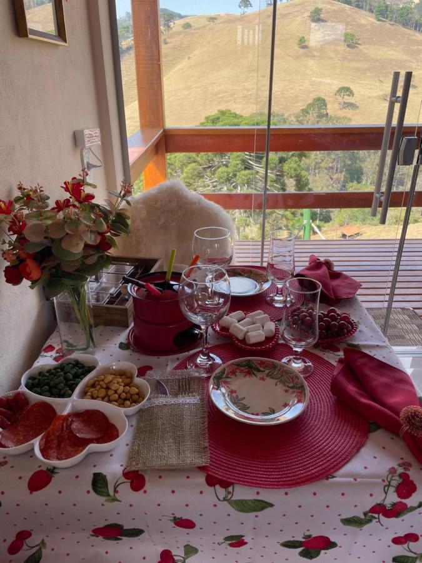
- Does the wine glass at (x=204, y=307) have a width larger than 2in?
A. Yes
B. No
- A
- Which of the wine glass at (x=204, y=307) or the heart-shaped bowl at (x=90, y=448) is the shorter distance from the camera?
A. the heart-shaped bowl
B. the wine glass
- A
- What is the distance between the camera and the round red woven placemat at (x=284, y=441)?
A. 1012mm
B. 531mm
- A
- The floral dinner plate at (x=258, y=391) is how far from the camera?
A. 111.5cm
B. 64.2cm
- A
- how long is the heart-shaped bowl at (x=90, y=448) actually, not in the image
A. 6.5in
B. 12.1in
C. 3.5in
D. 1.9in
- A
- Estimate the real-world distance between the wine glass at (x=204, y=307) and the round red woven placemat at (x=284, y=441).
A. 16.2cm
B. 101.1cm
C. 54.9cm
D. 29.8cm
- D
